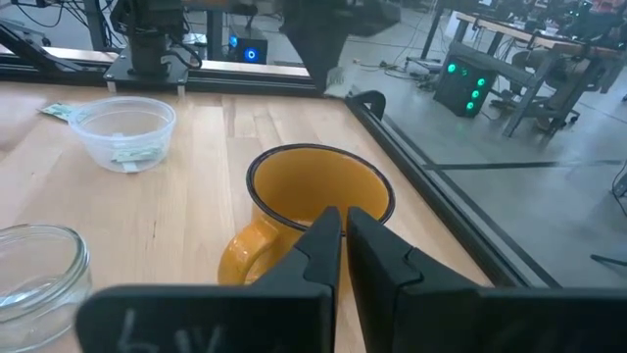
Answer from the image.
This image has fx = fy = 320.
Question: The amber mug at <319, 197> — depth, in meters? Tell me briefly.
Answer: The amber mug at <319, 197> sits 0.293 m from the camera.

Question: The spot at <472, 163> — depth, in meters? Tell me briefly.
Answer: The spot at <472, 163> sits 2.434 m from the camera.

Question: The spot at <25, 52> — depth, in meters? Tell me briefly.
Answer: The spot at <25, 52> sits 0.467 m from the camera.

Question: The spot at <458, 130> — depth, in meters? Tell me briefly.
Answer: The spot at <458, 130> sits 2.898 m from the camera.

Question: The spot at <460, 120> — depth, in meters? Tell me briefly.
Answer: The spot at <460, 120> sits 3.147 m from the camera.

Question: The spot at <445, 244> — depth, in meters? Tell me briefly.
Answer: The spot at <445, 244> sits 0.344 m from the camera.

